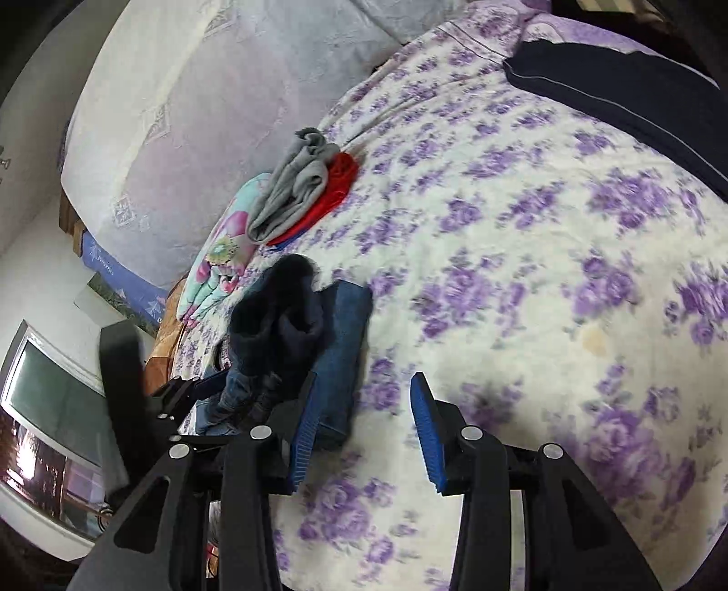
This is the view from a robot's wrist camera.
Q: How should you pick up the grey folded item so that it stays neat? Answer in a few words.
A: Grip the whole stack gently
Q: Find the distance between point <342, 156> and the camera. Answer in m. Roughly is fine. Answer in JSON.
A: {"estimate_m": 0.50}
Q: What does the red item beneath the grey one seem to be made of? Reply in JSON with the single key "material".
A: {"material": "fabric"}
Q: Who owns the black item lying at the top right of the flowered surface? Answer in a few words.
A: Can't tell from the photo
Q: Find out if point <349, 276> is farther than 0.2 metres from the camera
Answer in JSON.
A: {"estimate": true}
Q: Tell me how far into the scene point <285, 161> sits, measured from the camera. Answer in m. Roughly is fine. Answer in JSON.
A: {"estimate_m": 0.45}
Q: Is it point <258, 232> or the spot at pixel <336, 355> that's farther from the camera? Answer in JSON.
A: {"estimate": "point <258, 232>"}
